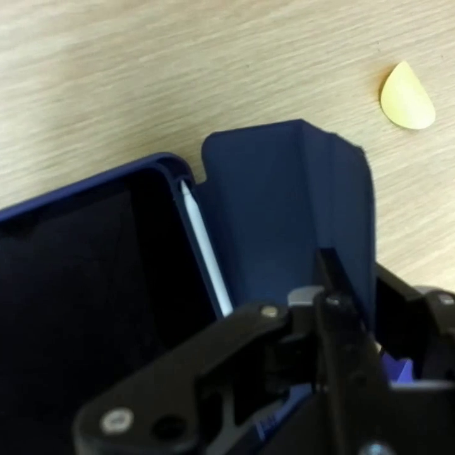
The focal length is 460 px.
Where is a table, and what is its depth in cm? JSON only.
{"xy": [103, 81], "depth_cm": 24.2}
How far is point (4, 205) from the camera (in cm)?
23.9
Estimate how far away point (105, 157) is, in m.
0.25
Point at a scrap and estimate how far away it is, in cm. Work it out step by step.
Location: (407, 99)
Opposite edges: (383, 114), (424, 87)
Apparent size = √((424 − 383)² + (114 − 87)²) = 49 px
Physical size ≈ 3.7 cm
Depth = focal length × physical size ÷ apparent size = 460 × 3.7 ÷ 49 = 34.7 cm
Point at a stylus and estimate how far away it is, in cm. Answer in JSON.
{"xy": [206, 246], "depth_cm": 28.7}
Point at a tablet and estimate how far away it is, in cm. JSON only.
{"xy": [9, 328], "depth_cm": 25.2}
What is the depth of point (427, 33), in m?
0.33
